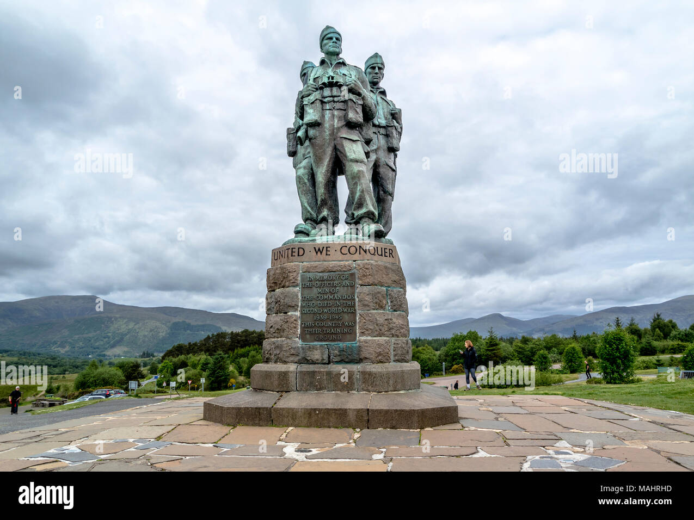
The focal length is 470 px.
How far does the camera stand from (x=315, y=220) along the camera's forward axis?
7482 millimetres

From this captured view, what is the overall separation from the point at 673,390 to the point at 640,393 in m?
0.92

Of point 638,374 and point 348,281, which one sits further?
point 638,374

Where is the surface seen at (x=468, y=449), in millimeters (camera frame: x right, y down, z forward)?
(1102, 1718, 4259)

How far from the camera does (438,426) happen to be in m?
5.36

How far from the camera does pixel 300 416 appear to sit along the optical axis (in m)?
5.39

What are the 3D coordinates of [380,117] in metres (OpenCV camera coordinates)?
(0.61, -2.58, 8.44)

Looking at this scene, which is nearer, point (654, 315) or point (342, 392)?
point (342, 392)

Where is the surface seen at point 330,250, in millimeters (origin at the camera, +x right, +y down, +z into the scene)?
(-232, -136, 6624)

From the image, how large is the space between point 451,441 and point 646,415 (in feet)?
11.5

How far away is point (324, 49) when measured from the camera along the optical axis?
7.35m

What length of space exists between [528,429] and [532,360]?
48880 mm

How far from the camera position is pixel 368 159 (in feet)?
25.6

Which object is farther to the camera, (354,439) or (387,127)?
(387,127)

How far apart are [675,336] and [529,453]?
230ft

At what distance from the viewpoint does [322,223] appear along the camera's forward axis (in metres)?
7.45

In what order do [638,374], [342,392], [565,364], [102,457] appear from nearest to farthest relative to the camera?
[102,457] → [342,392] → [638,374] → [565,364]

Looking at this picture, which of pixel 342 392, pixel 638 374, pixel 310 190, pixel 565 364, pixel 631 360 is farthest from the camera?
pixel 565 364

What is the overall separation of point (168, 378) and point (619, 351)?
64090mm

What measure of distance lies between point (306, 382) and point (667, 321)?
83794mm

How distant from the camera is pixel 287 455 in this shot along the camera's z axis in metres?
4.12

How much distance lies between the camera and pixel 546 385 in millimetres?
19802

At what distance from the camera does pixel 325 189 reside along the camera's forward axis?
733 cm
